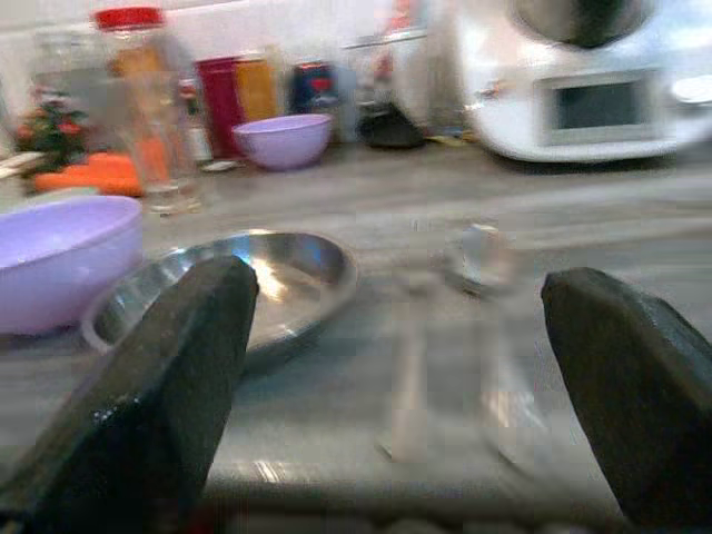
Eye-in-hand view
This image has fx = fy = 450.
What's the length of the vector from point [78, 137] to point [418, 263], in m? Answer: Roughly 0.672m.
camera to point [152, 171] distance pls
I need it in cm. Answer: Roughly 50.3cm.
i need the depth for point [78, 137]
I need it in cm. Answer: Roughly 72.9cm.
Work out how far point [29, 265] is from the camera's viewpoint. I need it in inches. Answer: Roughly 9.9in.
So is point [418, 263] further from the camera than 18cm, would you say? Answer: Yep.
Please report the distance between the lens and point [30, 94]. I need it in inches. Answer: Roughly 34.4in.
